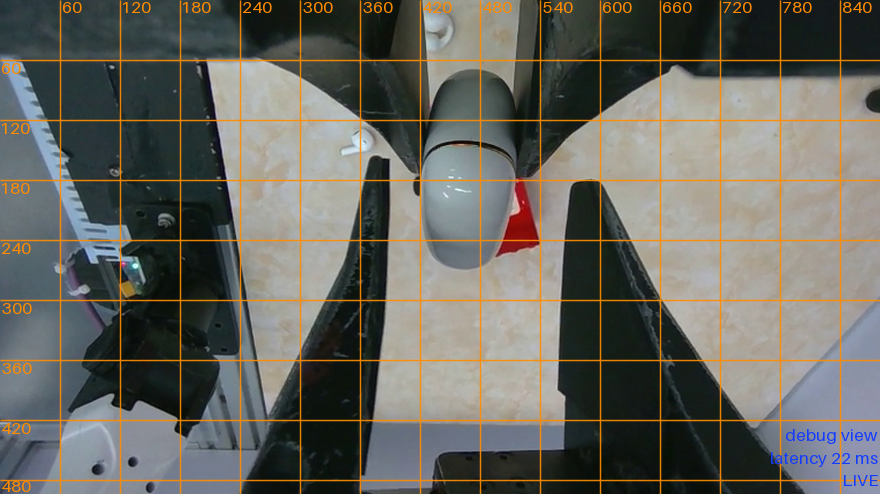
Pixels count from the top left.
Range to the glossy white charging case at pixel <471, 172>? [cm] 11.0
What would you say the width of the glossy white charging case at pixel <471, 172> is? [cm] 2.2
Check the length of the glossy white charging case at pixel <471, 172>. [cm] 5.3
